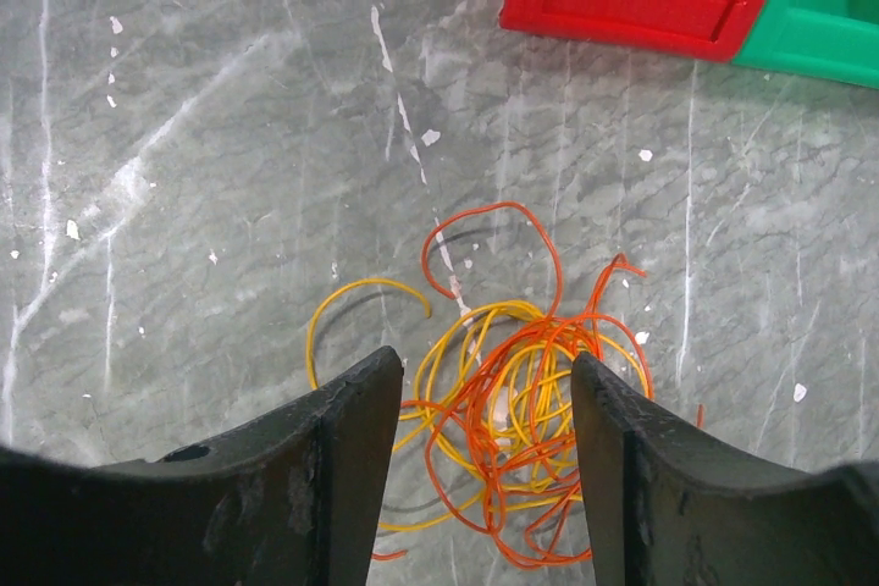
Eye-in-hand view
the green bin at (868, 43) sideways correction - 19 centimeters to the right
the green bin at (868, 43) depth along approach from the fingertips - 19 centimeters
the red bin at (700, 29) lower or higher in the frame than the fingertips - Higher
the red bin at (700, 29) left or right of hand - Right
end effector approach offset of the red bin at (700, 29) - 17 centimeters
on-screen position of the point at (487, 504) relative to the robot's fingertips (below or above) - Below
